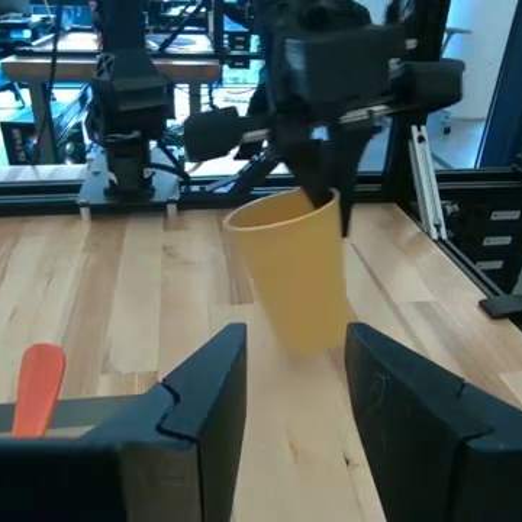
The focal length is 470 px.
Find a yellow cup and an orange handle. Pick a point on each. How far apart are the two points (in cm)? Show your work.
Yellow cup: at (284, 232), depth: about 29.8 cm
Orange handle: at (42, 361), depth: about 21.0 cm
Offset in the image plane: about 13.0 cm
Depth offset = 29.8 - 21.0 = 8.8 cm
Distance = sqrt(offset in the image plane^2 + depth offset^2) = sqrt(13.0^2 + 8.8^2) = 15.7 cm
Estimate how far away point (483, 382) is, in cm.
36.1
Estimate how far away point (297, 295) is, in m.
0.326
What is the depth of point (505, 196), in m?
0.664
